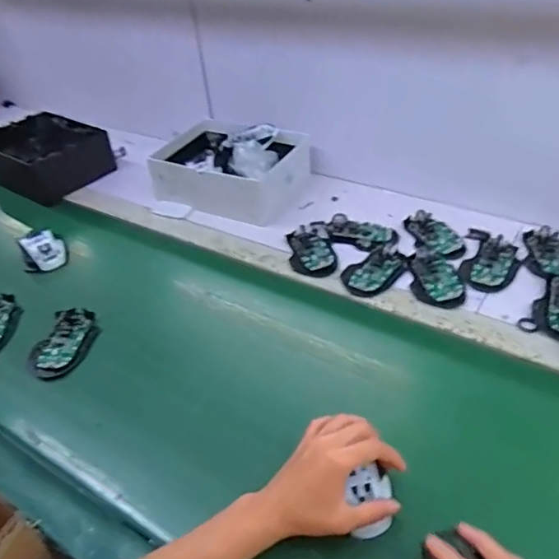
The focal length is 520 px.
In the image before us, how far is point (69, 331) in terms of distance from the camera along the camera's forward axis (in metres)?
0.712

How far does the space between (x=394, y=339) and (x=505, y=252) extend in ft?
0.781

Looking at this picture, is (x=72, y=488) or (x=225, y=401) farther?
(x=225, y=401)

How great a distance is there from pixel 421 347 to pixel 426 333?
0.081ft

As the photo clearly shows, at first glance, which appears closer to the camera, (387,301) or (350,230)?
(387,301)

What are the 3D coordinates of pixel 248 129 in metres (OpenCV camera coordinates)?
(-0.060, -0.288, 1.014)

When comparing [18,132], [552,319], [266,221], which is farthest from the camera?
[18,132]

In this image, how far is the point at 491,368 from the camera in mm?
636

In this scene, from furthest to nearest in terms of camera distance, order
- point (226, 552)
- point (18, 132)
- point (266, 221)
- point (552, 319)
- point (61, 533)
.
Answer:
point (18, 132), point (266, 221), point (552, 319), point (61, 533), point (226, 552)

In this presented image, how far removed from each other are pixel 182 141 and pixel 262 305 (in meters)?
0.438

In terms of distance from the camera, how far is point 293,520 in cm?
45.1

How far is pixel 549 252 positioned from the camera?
30.34 inches

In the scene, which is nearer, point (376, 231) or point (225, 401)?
point (225, 401)

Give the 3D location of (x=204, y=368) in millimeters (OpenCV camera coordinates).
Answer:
(-99, 118, 689)

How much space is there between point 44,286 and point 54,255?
0.175 feet

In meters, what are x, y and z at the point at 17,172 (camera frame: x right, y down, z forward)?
(-0.506, -0.207, 1.008)

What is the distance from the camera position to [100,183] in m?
1.070

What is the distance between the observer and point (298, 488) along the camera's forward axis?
458 millimetres

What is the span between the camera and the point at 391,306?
2.372ft

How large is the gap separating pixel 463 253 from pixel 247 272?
0.328m

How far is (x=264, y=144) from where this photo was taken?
94.6 centimetres

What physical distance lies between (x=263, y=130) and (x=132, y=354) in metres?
0.541

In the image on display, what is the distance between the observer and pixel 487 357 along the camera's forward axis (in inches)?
25.51
